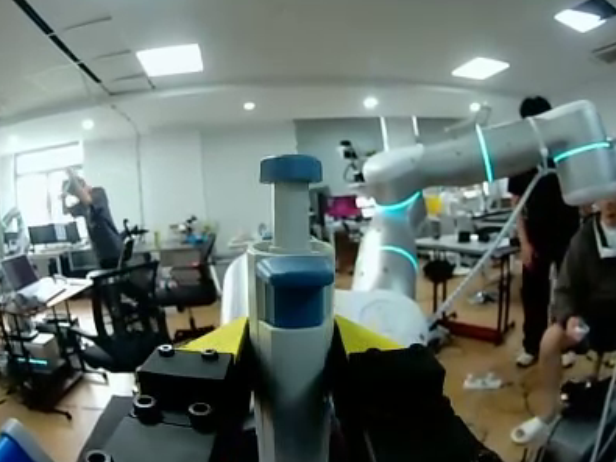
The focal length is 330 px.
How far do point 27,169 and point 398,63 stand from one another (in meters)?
6.209

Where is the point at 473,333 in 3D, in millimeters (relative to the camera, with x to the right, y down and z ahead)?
(1274, 813, 2255)

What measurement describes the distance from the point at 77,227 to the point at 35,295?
3737 mm

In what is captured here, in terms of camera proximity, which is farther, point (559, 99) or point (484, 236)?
point (559, 99)

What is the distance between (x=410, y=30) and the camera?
2.620m

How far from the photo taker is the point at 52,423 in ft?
4.193

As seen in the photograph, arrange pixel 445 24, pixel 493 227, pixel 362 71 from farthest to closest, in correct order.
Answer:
pixel 362 71 > pixel 493 227 > pixel 445 24

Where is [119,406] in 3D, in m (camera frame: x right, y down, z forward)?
(-0.420, 0.419, 0.595)

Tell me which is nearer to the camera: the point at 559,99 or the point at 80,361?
the point at 80,361

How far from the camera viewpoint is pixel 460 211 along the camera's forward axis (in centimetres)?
445.8

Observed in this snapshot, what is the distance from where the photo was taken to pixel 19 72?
191.7cm

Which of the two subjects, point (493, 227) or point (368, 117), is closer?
point (493, 227)

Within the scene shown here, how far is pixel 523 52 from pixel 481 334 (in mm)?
3215

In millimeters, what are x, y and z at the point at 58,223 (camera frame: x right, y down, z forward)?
(-4084, -1, 4330)

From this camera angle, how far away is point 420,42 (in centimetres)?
289.5

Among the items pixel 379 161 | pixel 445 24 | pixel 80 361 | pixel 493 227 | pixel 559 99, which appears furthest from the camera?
pixel 559 99

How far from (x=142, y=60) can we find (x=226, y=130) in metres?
2.623

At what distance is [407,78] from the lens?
4.027 meters

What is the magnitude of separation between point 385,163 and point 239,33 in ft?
8.291

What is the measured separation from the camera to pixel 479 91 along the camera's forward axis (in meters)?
4.494

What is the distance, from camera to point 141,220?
475.1 centimetres

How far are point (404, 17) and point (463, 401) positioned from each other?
2934 millimetres

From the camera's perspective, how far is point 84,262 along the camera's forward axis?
432.4 cm
